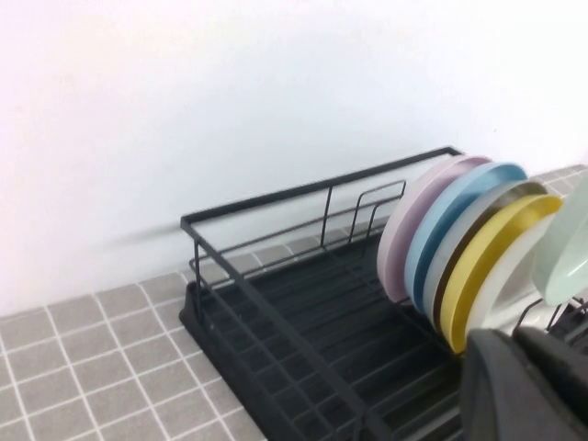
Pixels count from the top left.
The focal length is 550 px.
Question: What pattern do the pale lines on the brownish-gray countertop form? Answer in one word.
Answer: Grid

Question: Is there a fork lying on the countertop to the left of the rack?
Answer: No, that part of the countertop is empty.

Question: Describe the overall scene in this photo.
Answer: A black dish rack stands on a tiled counter in front of a plain white wall. Several round dishes in different colors are lined up upright toward the right side of the rack. Part of a dark gripper shows in the lower right corner.

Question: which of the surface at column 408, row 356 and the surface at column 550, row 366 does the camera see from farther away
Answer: the surface at column 408, row 356

